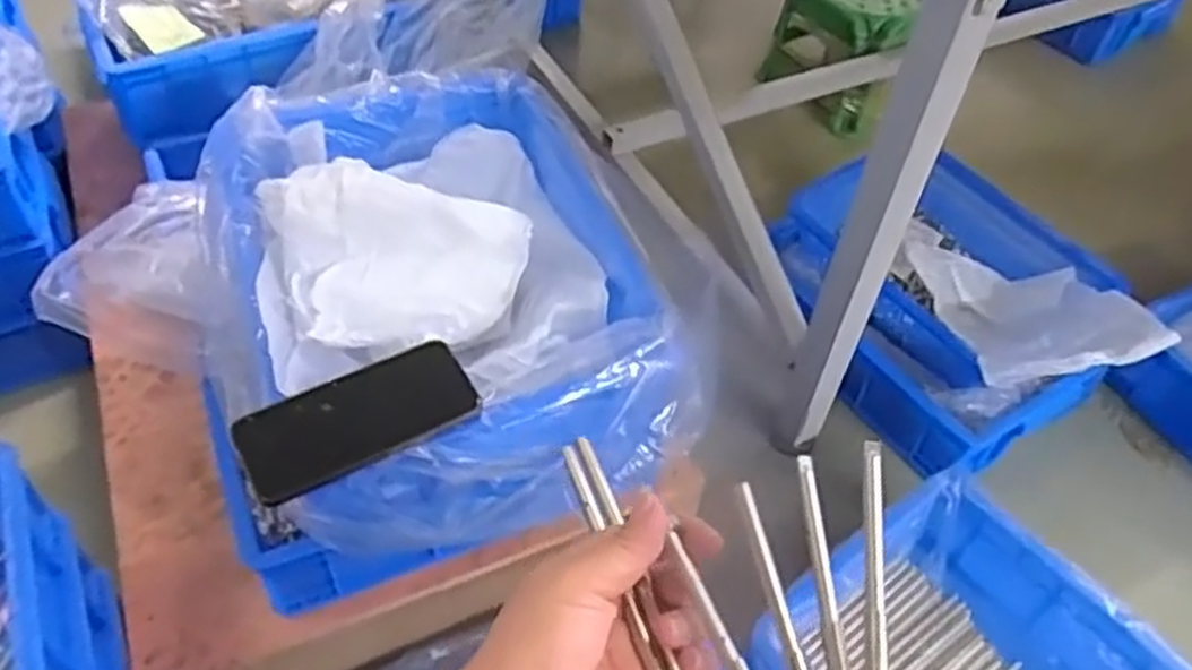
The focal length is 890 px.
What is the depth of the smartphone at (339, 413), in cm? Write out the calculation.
Edge pixels: (242, 469), (468, 377)
Physical size across the view ≈ 17.0 cm
Size in pixels = √((468 − 242)² + (469 − 377)²) = 244 px
Depth = focal length × physical size / size in pixels = 890 × 17.0 / 244 = 62.0 cm
